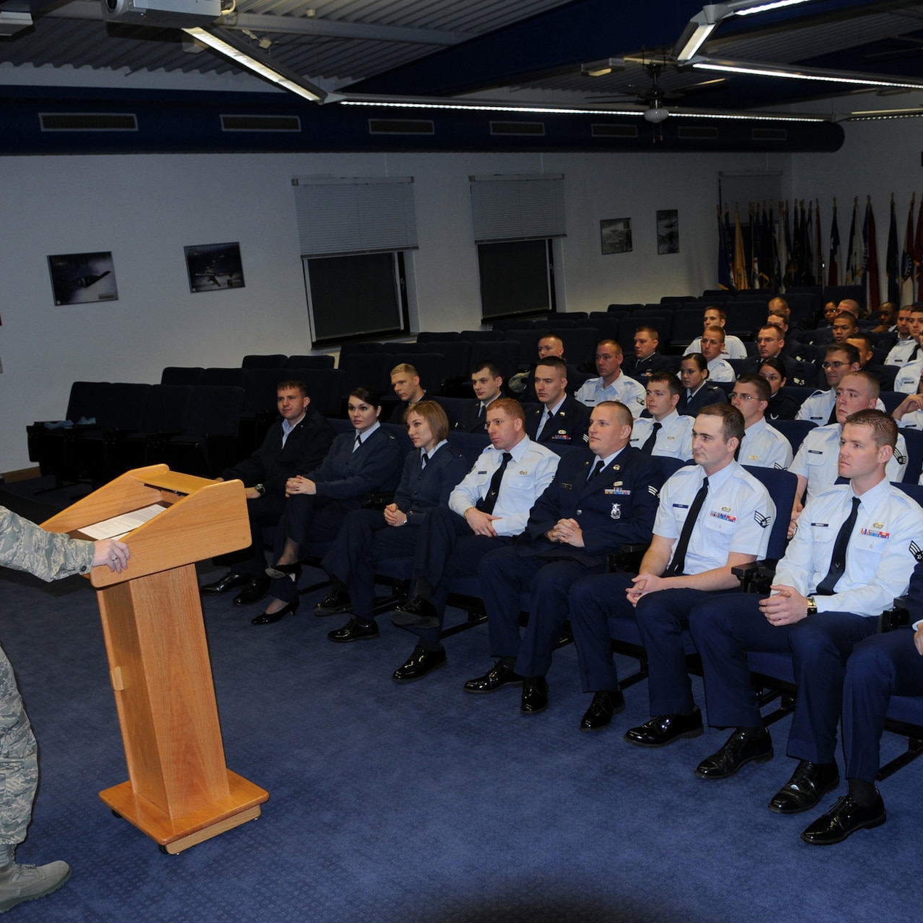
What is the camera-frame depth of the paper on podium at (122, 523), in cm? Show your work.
Edge pixels: (85, 535), (166, 507)
Real span across the line of sight ≈ 28.2 cm
Span in pixels = √((166 − 85)² + (535 − 507)²) = 86 px
Focal length ≈ 1010 px
Depth = focal length × real span / span in pixels = 1010 × 28.2 / 86 = 331.2 cm
